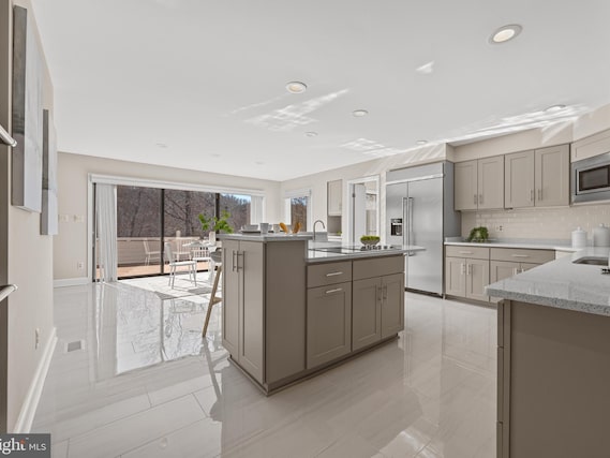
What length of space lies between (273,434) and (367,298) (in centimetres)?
128

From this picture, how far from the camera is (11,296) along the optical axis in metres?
1.41

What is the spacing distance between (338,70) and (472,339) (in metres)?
2.86

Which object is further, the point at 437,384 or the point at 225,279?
the point at 225,279

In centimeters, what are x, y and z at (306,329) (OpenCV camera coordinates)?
(1, 73, 214)

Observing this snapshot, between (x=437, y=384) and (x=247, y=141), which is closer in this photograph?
(x=437, y=384)

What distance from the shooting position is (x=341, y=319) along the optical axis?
236 cm

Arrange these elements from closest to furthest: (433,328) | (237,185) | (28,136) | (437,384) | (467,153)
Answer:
(28,136)
(437,384)
(433,328)
(467,153)
(237,185)

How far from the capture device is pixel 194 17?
6.49ft

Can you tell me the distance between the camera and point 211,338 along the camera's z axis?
10.0 feet

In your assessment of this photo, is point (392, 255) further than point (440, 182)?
No

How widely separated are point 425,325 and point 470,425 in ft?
5.73

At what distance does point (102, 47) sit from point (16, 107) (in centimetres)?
127

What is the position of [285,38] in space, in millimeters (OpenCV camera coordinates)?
(-131, -1367, 2145)

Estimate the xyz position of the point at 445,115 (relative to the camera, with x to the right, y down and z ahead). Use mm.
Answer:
(1670, -1344, 3442)

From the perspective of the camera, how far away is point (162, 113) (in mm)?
3607

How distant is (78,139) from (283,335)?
483cm

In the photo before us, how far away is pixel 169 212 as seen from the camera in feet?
27.4

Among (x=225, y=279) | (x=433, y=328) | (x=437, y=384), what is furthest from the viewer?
(x=433, y=328)

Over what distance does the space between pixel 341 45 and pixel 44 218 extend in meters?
2.54

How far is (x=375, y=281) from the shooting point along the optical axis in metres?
2.62

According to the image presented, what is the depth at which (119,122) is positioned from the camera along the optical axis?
398 cm

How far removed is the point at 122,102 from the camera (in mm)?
3329
